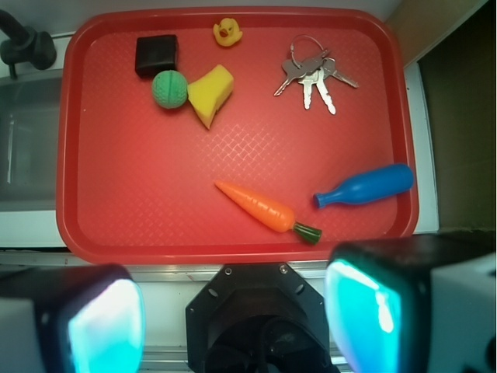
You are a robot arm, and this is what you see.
<question>Would a 2 inches slot accommodate the rubber duck at (227, 32) widthwise?
a: Yes
b: No</question>
<answer>a</answer>
<question>Estimate the camera's range to the black block at (156, 54).
a: 12 inches
b: 9 inches
c: 17 inches
d: 6 inches</question>
<answer>a</answer>
<question>How far is the green ball at (170, 87) from where the picture was taken?
a: 17 inches
b: 12 inches</question>
<answer>b</answer>
<question>Depth estimate for the yellow sponge at (210, 93), please.
a: 12 inches
b: 6 inches</question>
<answer>a</answer>
